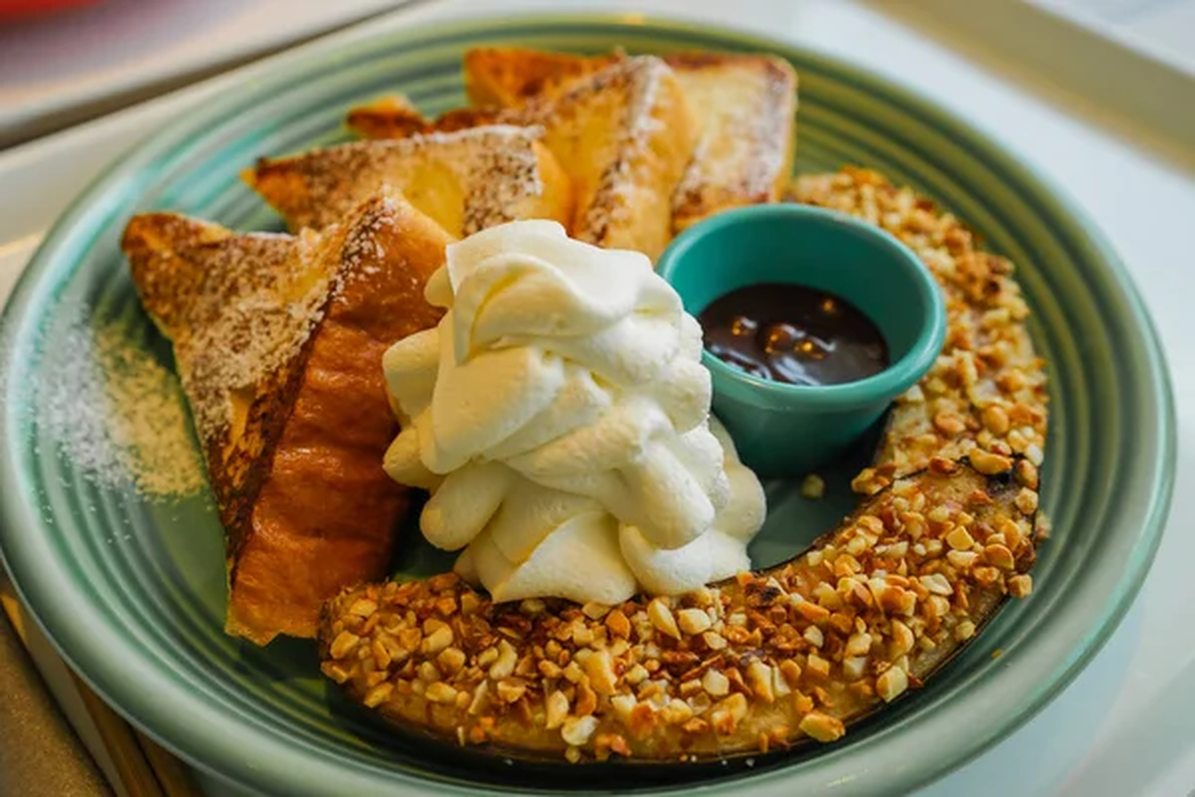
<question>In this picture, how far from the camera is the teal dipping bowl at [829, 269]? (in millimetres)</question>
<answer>~342 mm.</answer>
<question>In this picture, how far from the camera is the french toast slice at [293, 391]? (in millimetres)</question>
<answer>~305 mm.</answer>
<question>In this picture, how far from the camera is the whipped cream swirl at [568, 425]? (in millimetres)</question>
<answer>~274 mm.</answer>
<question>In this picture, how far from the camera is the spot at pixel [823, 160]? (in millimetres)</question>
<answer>~402 mm.</answer>
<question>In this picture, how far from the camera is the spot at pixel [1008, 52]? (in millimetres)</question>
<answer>~460 mm.</answer>
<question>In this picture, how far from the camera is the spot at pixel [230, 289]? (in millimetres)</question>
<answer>~338 mm.</answer>
